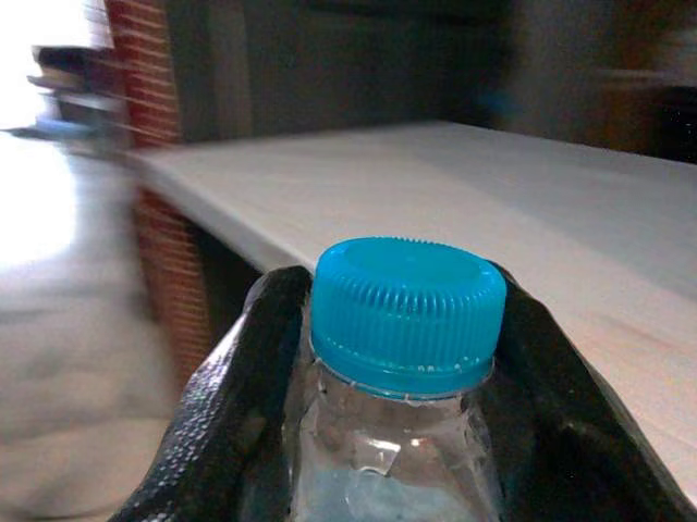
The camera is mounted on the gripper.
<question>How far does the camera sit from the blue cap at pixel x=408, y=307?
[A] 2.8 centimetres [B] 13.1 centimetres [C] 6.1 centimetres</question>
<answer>C</answer>
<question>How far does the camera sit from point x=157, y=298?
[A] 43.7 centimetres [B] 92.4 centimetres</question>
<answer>B</answer>
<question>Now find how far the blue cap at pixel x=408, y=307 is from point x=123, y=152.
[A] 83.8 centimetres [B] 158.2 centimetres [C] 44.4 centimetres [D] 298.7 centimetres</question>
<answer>A</answer>
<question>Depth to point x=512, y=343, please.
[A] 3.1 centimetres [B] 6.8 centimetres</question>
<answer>B</answer>
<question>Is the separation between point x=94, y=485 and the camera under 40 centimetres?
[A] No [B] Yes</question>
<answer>A</answer>
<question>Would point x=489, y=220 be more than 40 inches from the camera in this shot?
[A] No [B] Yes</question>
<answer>A</answer>
